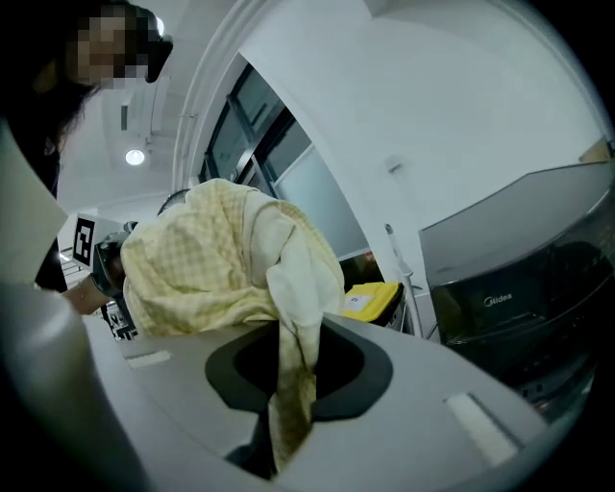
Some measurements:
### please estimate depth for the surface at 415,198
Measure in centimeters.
69.4

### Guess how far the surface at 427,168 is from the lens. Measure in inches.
23.9

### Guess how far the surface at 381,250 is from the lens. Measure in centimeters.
88.0

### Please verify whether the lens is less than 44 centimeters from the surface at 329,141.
nope

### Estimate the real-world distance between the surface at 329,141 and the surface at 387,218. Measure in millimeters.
678

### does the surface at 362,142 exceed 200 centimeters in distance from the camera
nope

